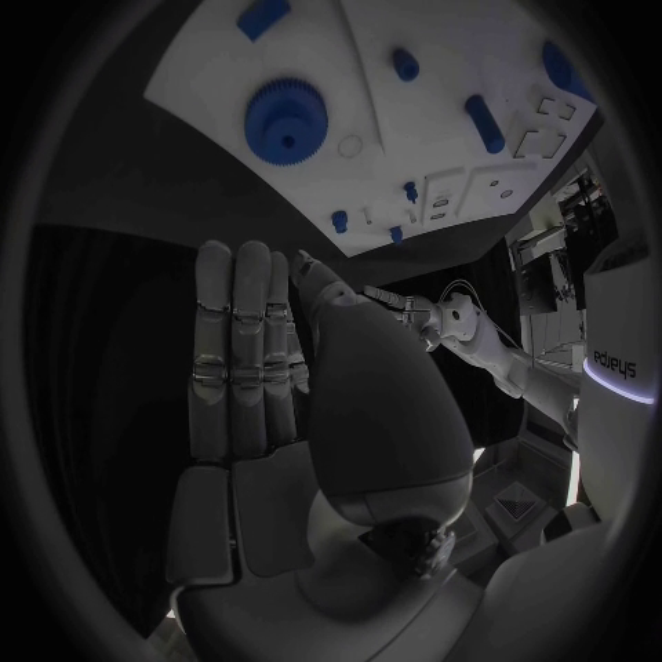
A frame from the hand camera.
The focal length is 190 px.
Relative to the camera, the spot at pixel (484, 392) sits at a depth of 39.9 inches.
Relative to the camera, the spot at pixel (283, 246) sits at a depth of 11.6 inches.
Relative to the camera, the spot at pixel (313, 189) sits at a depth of 7.2 inches.
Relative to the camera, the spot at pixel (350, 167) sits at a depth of 6.3 inches.
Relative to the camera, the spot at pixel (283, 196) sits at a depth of 7.4 inches.
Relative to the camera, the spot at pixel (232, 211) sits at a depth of 7.4 inches.
